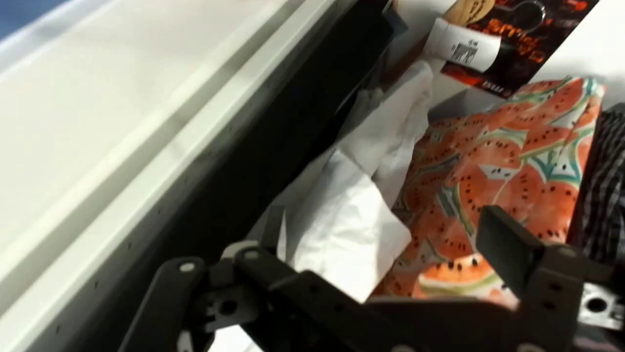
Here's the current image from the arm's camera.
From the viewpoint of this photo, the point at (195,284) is 0.101 metres away.
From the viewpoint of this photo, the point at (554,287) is 0.092 metres away.
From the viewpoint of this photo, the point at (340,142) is 0.449 metres away.
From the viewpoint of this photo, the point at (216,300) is 0.111 metres away.
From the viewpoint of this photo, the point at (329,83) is 0.403 metres away.
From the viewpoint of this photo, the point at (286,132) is 0.365 metres away.
